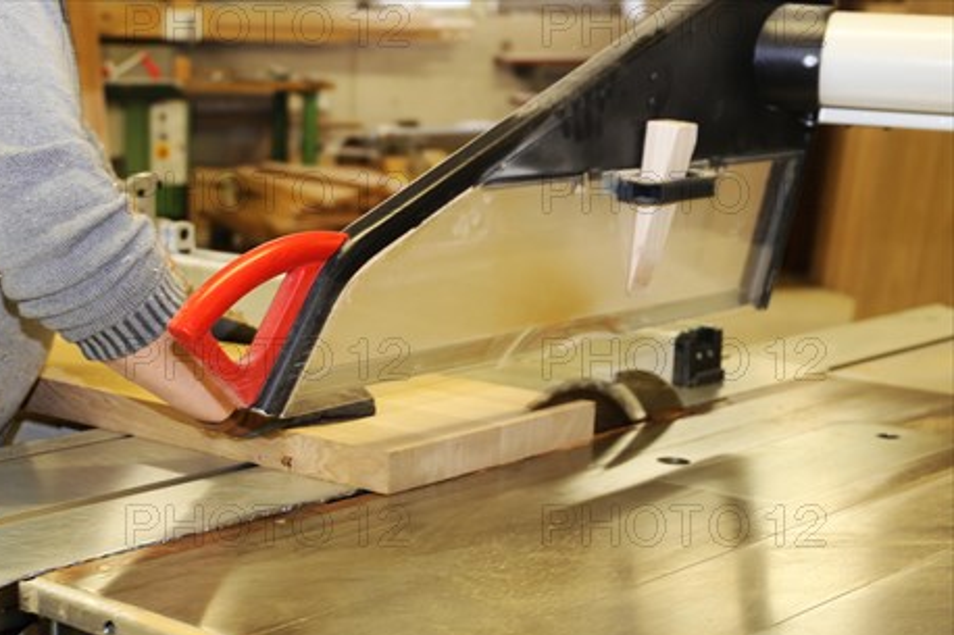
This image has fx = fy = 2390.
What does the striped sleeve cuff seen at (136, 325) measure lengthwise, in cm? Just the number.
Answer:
8.7
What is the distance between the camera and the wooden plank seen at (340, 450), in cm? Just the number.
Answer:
189.1
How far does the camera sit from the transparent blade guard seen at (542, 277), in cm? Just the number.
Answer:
197.0
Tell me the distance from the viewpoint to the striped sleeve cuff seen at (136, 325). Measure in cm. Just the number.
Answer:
177.6
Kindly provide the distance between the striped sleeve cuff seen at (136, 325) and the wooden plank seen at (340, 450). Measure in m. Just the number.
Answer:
0.213
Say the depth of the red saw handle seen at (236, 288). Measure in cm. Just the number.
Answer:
172.7
